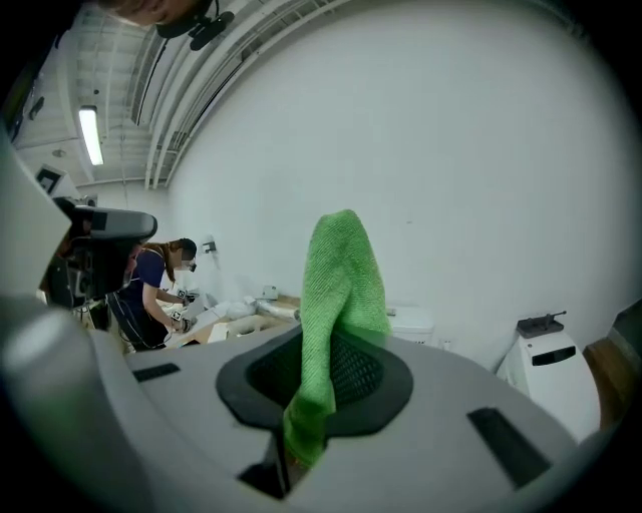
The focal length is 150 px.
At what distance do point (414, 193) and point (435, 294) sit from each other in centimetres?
43.2

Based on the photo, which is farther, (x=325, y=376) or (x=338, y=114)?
(x=338, y=114)

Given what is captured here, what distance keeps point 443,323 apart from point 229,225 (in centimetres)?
162.1

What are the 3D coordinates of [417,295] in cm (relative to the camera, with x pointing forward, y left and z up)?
(59.0, -42.7, -18.7)

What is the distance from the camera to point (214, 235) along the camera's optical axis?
4.563 feet

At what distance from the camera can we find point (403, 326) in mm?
448

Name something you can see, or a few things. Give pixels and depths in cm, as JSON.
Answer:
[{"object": "cloth", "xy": [342, 292], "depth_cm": 10.2}]

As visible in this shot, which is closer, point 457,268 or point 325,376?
point 325,376

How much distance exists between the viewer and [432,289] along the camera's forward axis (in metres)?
0.55

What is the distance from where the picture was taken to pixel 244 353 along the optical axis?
60 millimetres

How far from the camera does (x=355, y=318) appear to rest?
4.12 inches

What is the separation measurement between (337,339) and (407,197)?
24.92 inches

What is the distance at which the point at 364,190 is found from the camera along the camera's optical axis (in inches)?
24.66

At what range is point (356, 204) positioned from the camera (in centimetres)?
65.6

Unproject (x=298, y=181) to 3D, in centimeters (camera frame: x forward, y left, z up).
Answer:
(78.2, 12.4, 38.9)

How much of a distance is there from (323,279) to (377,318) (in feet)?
0.17

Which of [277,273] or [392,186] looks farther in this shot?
[277,273]

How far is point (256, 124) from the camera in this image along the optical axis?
863 millimetres
